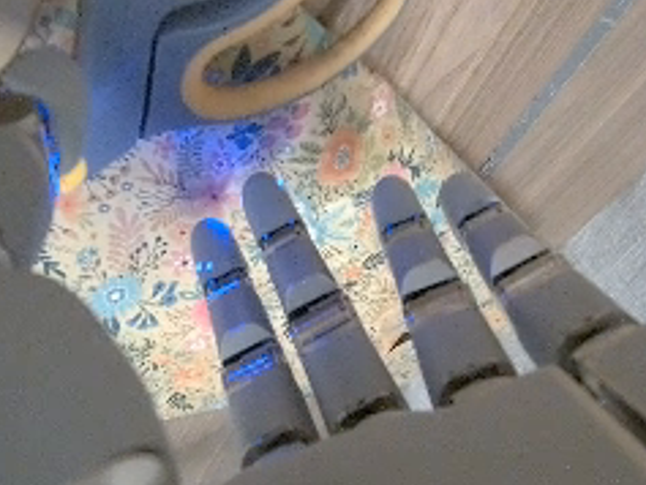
What's the additional depth of point (151, 222) compared with point (189, 44)?
=> Approx. 5.9 centimeters.
For this image, determine the depth of point (183, 224).
=> Approx. 21.4 centimeters.
Looking at this photo, what's the depth of point (355, 137)?
=> Approx. 21.8 centimeters.
Report the depth value at point (298, 151).
=> Approx. 20.6 centimeters.
What's the distance between point (183, 224) and point (189, 44)?
=> Approx. 7.7 centimeters.
Between point (535, 34) and point (197, 80), how far is it?
=> Approx. 17.5 centimeters.
Between point (197, 80) and point (535, 34), which is nearer the lens?
=> Point (197, 80).
